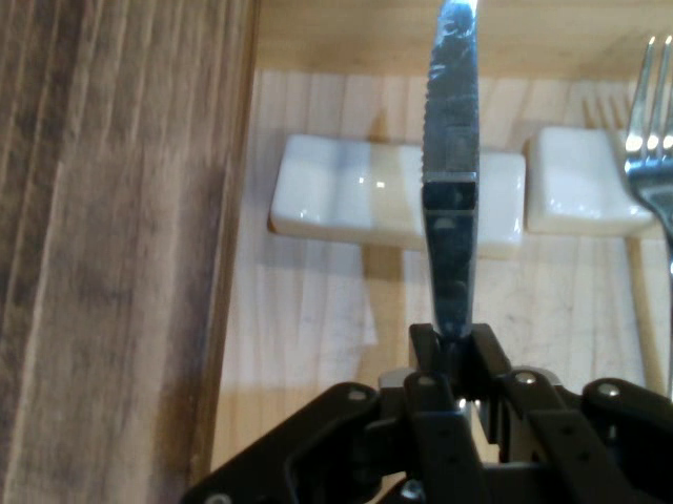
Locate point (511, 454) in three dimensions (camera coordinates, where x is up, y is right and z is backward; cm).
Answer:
(-4.2, 3.6, -13.1)

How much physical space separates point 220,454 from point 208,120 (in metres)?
0.154

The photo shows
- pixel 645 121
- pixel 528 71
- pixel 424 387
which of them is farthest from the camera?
pixel 528 71

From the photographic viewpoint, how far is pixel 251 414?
0.275 meters

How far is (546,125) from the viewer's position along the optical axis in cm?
28.8

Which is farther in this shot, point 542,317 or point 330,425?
point 542,317

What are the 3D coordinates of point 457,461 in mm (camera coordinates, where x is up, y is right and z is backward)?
(-33, 19, -102)

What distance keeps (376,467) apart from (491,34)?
0.649ft

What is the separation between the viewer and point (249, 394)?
277 millimetres

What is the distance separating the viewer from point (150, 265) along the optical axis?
174mm

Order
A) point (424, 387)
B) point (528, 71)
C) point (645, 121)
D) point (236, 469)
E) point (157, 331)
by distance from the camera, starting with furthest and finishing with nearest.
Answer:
point (528, 71) > point (645, 121) > point (157, 331) > point (424, 387) > point (236, 469)

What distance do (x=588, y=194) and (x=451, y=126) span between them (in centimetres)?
13.7

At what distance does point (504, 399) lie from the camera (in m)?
0.136

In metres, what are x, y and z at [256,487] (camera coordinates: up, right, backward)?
(-0.039, -0.013, -0.104)

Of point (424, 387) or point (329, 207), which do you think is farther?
point (329, 207)

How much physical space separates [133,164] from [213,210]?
0.028 metres

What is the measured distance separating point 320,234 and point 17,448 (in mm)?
149

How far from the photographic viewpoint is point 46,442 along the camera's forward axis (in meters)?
0.166

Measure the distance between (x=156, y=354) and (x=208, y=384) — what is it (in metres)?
0.016

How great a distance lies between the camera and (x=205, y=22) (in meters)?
0.190

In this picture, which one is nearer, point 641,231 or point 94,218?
point 94,218

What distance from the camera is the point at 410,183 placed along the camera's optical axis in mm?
268

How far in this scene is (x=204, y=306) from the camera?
17.1 centimetres
